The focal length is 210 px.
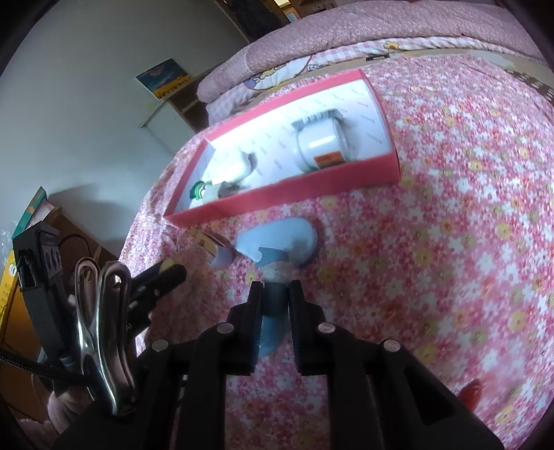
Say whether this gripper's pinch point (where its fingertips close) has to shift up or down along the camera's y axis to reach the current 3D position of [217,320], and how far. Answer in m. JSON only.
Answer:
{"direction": "down", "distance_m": 0.041}

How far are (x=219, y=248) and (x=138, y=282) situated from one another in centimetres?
9.4

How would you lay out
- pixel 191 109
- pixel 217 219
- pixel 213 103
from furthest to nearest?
pixel 191 109, pixel 213 103, pixel 217 219

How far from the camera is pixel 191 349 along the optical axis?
0.218 feet

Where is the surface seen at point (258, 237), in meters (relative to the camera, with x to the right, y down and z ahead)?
(-0.016, 0.004, 0.175)

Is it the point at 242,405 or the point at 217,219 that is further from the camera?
the point at 217,219

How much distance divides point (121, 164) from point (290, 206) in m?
1.483

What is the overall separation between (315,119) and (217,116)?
2.555ft

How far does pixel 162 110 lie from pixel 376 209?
149.8 centimetres

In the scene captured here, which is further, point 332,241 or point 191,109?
point 191,109

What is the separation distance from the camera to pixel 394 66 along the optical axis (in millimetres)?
271

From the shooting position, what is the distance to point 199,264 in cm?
22.5

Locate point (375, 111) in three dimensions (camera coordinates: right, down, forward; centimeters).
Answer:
(10.5, -13.0, 18.5)

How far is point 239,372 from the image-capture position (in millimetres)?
63

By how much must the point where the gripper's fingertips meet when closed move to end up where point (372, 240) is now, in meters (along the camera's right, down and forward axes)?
(0.064, -0.032, 0.007)

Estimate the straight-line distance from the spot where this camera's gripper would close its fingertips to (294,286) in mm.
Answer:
22

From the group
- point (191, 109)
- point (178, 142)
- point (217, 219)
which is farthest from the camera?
point (178, 142)

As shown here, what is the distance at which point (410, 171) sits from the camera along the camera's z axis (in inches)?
5.52

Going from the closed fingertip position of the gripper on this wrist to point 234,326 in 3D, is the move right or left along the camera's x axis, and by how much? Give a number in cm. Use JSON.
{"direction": "left", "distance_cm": 1.8}

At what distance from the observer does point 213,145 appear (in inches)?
13.60

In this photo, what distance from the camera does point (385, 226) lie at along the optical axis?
134 mm

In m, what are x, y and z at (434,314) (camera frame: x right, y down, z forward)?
(0.091, 0.047, 0.092)

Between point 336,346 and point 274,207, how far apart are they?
0.488 ft

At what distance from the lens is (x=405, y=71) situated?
9.60 inches

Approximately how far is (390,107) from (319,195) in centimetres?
14.1

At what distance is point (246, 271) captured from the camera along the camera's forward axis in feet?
0.599
